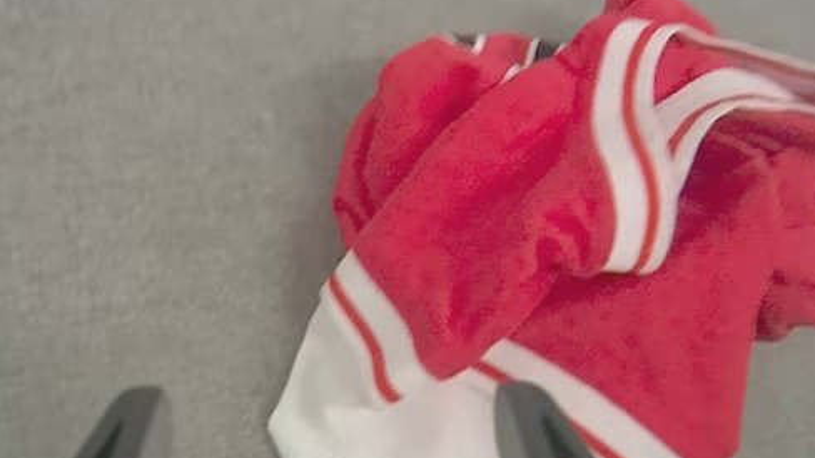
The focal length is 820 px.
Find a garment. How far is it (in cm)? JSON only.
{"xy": [608, 201], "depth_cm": 20.3}
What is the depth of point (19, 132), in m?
0.229
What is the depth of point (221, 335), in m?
0.229
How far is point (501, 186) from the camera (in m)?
0.216
